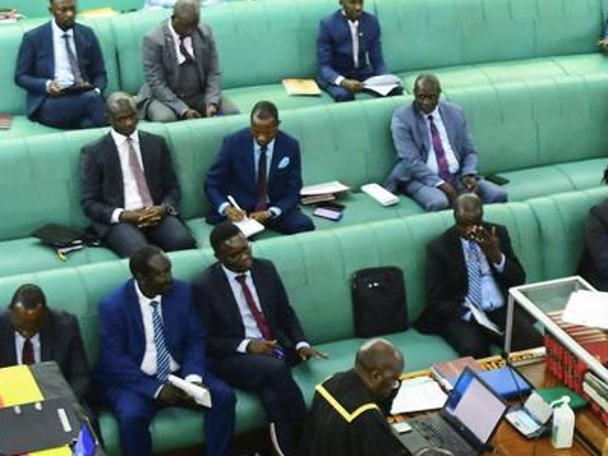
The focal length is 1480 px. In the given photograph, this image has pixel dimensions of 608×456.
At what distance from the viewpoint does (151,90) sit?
32.4ft

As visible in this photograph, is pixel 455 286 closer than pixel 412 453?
No

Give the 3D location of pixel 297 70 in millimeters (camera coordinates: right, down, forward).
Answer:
(-37, -1101, 10583)

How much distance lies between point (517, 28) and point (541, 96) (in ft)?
4.95

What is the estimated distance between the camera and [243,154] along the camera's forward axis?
866 cm

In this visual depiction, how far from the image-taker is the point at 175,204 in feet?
28.4

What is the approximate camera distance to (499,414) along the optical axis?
591cm

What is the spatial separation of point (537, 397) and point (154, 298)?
1959mm

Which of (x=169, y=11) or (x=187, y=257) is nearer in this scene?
(x=187, y=257)

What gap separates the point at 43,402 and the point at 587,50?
661 centimetres

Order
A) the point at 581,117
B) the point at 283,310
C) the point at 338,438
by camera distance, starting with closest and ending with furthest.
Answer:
the point at 338,438 < the point at 283,310 < the point at 581,117

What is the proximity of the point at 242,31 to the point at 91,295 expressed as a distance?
3.51 m

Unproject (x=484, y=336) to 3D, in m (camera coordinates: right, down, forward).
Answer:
(0.94, 0.57, 7.71)

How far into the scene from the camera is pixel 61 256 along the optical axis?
846 cm

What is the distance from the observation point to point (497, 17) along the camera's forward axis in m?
10.9

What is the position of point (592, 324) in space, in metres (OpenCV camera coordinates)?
(1.25, 0.42, 6.34)

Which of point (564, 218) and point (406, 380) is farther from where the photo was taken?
point (564, 218)

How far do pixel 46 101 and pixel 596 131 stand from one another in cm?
353

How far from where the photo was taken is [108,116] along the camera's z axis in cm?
895

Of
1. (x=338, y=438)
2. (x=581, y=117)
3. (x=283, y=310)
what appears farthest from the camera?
(x=581, y=117)

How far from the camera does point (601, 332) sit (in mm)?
6409

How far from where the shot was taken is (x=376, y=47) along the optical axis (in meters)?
10.3

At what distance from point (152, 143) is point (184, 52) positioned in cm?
138
